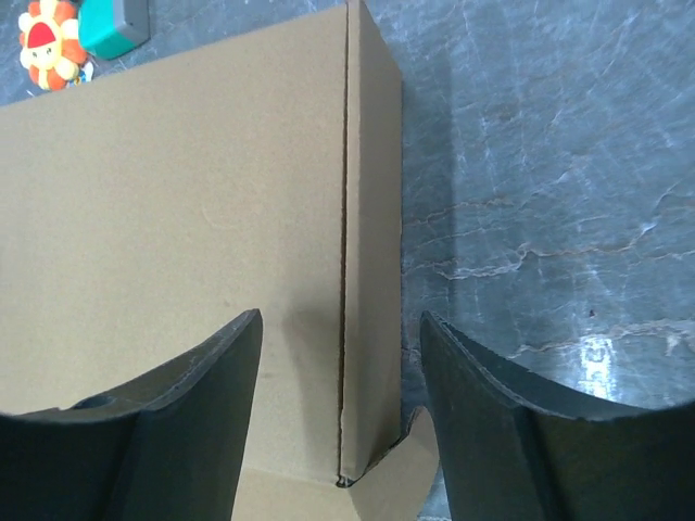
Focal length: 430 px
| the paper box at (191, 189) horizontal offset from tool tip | Left by 7cm |
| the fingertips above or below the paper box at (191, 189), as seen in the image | Below |
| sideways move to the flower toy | Left by 22cm |
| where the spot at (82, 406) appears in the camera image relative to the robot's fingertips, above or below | Below |
